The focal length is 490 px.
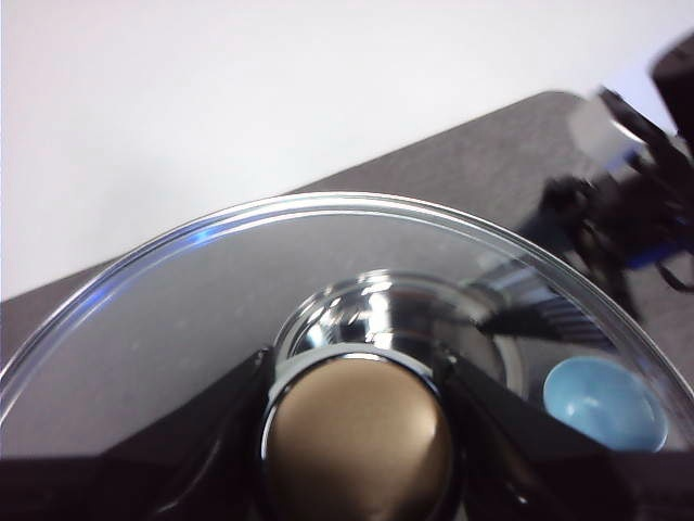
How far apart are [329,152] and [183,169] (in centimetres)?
26.6

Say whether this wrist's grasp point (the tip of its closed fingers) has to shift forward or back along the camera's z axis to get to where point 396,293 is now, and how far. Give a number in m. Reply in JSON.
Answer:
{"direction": "forward", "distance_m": 0.085}

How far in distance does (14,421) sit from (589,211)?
339 mm

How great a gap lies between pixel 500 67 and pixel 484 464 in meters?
1.06

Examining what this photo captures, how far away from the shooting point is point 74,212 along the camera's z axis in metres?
0.75

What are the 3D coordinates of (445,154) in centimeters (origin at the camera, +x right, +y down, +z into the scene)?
(17.9, -21.2, 97.9)

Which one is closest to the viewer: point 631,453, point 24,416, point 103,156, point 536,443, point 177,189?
point 631,453

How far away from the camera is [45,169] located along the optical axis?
695 millimetres

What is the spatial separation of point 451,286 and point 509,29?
0.93 m

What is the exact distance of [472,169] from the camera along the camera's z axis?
0.93 m

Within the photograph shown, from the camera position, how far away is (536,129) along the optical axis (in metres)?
1.02

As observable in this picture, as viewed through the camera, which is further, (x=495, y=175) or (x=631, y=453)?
(x=495, y=175)

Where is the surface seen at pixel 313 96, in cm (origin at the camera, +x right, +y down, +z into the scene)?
(-7.0, -28.1, 84.0)

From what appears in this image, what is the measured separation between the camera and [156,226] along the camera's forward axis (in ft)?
2.75

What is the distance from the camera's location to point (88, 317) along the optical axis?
17.1cm

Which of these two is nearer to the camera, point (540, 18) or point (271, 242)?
point (271, 242)

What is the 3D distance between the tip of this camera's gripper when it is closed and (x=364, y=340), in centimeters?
8.9

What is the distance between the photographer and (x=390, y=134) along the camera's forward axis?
97.6 centimetres

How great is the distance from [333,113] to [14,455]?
2.618ft

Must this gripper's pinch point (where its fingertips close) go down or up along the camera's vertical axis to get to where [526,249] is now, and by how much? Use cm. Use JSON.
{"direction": "up", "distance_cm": 3.2}

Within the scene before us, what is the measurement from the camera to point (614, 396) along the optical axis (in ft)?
1.74

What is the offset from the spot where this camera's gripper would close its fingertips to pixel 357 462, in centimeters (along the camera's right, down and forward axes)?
(0.1, 1.2, -3.8)

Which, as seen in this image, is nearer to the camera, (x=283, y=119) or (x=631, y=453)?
(x=631, y=453)

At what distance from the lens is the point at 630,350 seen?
6.81 inches

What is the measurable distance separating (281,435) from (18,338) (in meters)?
0.78

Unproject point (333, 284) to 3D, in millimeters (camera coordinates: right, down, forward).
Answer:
(-9, 10, 211)

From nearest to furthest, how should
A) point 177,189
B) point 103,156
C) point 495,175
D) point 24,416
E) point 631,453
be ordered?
1. point 631,453
2. point 24,416
3. point 103,156
4. point 177,189
5. point 495,175
